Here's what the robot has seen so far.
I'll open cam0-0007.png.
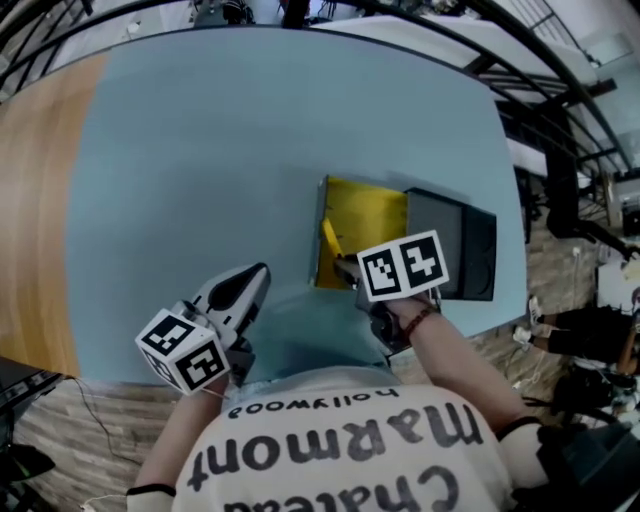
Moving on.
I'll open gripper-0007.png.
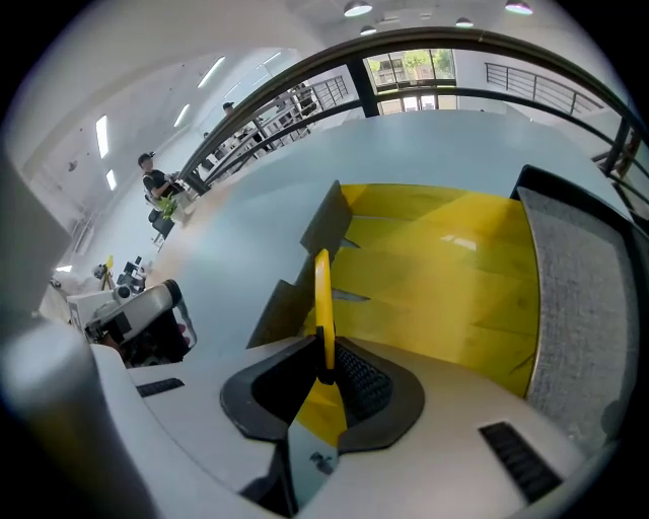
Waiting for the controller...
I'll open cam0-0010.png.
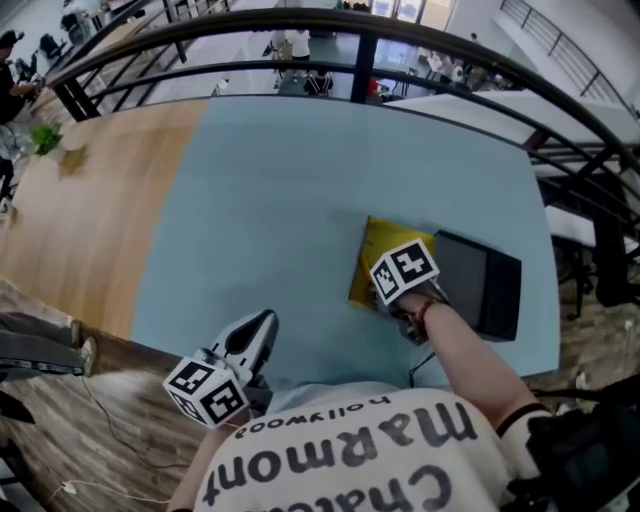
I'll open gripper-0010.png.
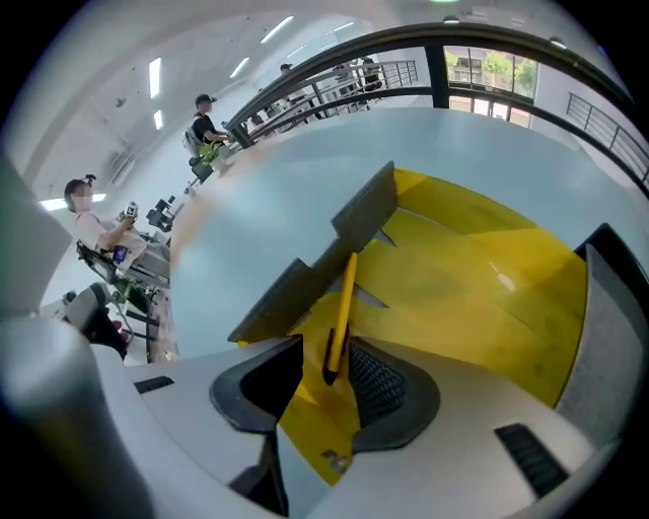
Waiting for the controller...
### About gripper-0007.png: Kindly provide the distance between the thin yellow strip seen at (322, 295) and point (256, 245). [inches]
approx. 7.9 inches

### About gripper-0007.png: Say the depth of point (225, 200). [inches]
approx. 20.3 inches

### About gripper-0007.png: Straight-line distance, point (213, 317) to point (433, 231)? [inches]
approx. 13.3 inches

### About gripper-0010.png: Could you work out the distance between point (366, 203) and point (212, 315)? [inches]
approx. 9.7 inches

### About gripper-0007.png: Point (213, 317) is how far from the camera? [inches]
approx. 8.5 inches

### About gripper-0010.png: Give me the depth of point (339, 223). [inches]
approx. 4.4 inches

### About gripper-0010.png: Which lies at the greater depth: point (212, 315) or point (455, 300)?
point (212, 315)

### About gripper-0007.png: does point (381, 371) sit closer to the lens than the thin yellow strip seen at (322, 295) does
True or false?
true

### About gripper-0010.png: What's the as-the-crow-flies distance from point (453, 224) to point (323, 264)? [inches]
approx. 5.1 inches

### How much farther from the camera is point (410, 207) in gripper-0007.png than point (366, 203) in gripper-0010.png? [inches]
1.0 inches

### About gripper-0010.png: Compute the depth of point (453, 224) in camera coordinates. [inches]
approx. 4.7 inches

